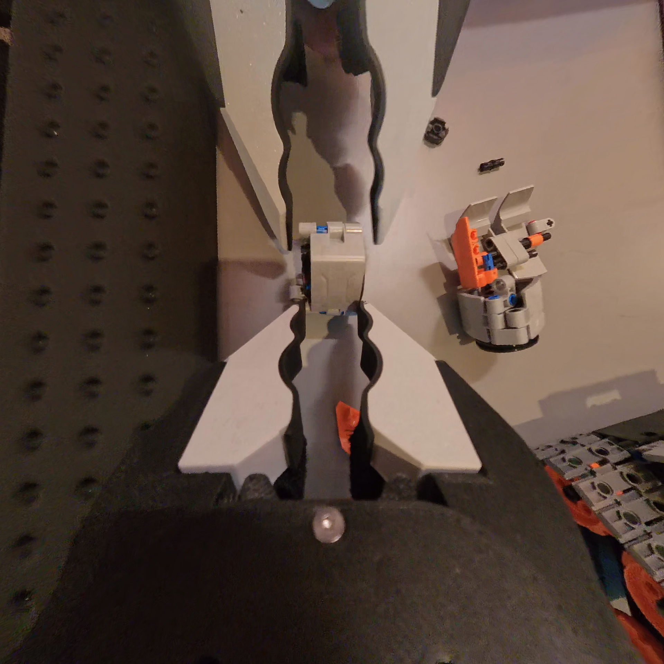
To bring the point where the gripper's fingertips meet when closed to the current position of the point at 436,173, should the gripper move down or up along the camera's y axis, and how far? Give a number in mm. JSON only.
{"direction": "up", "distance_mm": 92}

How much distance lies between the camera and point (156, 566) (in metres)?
0.044

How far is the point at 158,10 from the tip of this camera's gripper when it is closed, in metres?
0.188

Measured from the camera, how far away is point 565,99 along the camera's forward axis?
0.208 metres

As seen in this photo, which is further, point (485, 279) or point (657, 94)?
point (657, 94)

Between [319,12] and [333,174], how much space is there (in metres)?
0.112

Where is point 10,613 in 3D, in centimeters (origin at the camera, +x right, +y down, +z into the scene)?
(-13.1, 11.5, 11.3)

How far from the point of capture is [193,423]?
7.2cm

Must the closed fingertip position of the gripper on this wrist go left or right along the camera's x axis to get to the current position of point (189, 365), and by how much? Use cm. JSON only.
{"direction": "left", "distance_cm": 7.0}

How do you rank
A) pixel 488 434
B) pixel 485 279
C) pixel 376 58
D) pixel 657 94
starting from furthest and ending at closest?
pixel 657 94 > pixel 485 279 > pixel 376 58 > pixel 488 434

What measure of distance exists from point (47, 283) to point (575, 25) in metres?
0.399

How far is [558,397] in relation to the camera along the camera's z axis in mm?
178

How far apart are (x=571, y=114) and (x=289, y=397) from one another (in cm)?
29.1

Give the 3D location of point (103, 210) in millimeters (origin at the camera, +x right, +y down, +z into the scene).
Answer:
(-112, -60, 137)

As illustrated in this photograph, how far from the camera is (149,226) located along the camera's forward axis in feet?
0.454

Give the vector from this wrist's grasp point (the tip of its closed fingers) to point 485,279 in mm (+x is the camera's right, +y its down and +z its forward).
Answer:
(86, -14, 4)

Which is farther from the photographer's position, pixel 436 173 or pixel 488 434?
pixel 436 173

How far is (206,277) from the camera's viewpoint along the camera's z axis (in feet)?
0.483

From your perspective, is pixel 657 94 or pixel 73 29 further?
pixel 657 94

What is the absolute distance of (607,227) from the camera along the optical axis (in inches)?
7.82

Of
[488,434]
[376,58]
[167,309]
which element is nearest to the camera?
[488,434]

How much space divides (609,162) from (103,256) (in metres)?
0.335

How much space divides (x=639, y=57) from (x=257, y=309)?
0.358 metres

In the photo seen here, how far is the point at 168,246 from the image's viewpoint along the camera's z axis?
0.455ft

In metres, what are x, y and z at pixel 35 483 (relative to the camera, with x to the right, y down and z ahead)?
(-0.128, 0.065, 0.120)

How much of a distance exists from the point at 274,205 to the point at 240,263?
0.151 feet

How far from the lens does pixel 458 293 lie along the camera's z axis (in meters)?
0.167
